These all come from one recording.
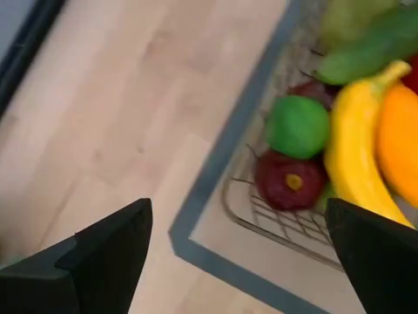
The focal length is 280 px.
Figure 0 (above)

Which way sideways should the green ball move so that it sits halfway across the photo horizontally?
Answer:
Left
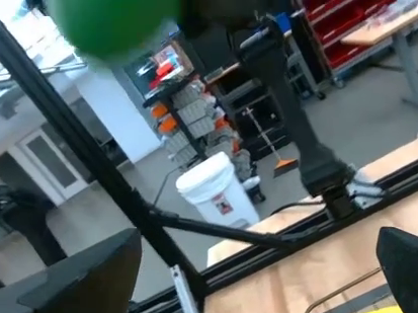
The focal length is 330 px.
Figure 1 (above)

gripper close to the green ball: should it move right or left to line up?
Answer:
Left
